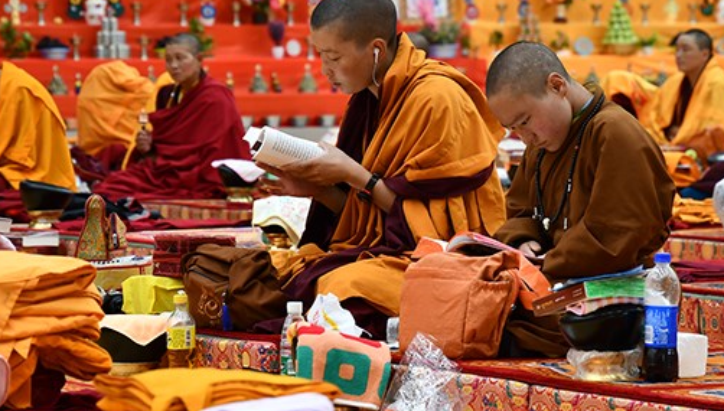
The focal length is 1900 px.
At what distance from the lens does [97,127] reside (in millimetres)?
13483

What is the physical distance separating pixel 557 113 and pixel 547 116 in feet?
0.11

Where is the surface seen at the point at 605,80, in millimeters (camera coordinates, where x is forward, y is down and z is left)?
(13637, -906, -1754)

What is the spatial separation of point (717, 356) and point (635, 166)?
2.38ft

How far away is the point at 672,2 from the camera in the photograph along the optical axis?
17.4 metres

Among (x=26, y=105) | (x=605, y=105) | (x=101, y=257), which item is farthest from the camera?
(x=26, y=105)

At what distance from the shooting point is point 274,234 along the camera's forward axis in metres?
7.74

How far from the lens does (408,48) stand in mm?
6348

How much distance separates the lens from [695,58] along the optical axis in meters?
12.2

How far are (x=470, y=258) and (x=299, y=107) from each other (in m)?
9.48

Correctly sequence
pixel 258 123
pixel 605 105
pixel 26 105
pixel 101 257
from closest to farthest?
pixel 605 105
pixel 101 257
pixel 26 105
pixel 258 123

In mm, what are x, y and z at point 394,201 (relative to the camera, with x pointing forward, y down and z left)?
(6168, -14, -106)

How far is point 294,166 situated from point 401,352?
0.94 m

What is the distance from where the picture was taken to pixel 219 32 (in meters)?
15.8

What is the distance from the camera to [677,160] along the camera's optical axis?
1112 cm

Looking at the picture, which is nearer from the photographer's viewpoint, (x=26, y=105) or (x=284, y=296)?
(x=284, y=296)

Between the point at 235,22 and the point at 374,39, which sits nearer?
the point at 374,39

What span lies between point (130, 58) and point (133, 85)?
57.7 inches

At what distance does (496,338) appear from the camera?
5.50 m

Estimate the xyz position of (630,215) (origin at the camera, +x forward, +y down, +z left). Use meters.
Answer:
(5.28, 0.03, -0.75)

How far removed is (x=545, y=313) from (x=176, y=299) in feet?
4.17

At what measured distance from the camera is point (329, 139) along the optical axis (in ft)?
37.7

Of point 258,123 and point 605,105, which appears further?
point 258,123
